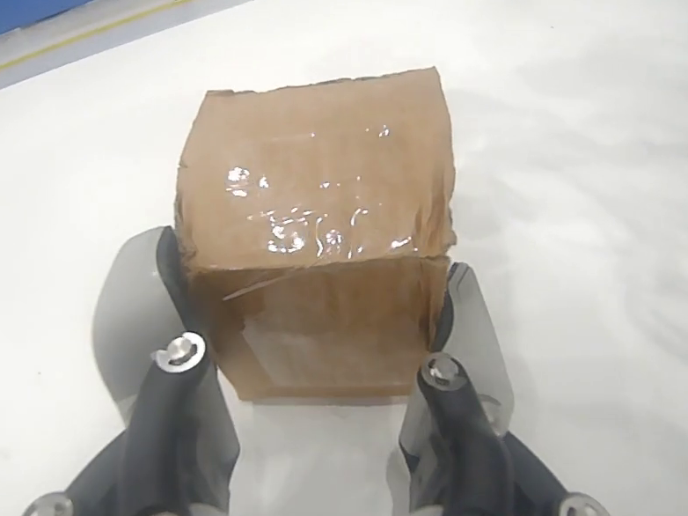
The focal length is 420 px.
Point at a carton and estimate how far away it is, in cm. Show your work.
Pixel: (316, 195)
Edge pixels: (179, 252), (453, 230)
Apparent span = √((453 - 179)² + (252 - 230)²) = 275 px
Real span ≈ 6.8 cm
Depth = focal length × real span / apparent span = 420 × 6.8 / 275 = 10.4 cm
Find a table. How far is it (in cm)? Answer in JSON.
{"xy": [655, 249], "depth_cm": 17.4}
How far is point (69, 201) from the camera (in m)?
0.269
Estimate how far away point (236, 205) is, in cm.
10.9
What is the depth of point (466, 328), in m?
0.106
